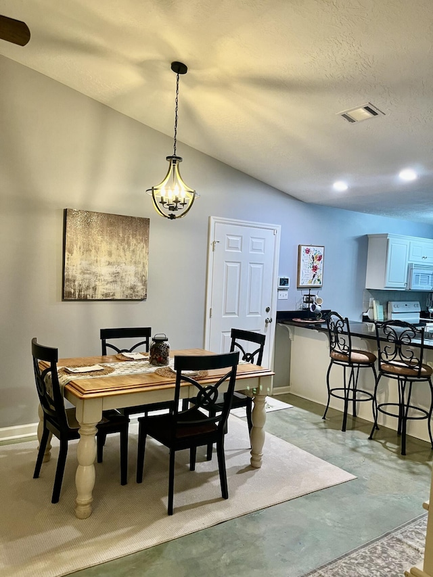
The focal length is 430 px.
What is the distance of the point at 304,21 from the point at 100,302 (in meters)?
2.76

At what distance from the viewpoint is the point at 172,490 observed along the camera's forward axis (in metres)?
2.54

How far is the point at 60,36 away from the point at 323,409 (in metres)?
4.20

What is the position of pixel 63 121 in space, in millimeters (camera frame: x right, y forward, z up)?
(-1322, 3689, 1442)

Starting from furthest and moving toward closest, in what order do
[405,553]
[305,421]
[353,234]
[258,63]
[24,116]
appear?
[353,234] > [305,421] > [24,116] > [258,63] > [405,553]

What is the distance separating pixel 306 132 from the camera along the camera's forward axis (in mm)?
3514

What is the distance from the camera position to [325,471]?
3.18 metres

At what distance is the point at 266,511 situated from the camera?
2604mm

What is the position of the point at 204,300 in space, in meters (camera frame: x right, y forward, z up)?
(-0.13, 4.59, -0.13)

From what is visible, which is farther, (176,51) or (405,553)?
(176,51)

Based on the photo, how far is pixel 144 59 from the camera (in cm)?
303

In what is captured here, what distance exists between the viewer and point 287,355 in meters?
5.32

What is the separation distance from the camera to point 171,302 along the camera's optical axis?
4.37m

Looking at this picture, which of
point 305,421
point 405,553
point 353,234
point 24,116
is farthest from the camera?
point 353,234

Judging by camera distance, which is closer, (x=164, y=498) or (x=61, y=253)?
(x=164, y=498)

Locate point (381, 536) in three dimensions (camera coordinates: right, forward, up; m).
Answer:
(0.93, 2.39, -1.39)

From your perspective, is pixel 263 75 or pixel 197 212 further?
pixel 197 212

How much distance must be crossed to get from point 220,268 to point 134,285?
1027 mm

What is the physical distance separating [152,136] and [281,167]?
1.33 metres

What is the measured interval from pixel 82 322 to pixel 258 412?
1786 millimetres

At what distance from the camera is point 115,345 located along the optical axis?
4047 mm

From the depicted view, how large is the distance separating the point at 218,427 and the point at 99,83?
2.87m

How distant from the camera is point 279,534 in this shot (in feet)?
7.79
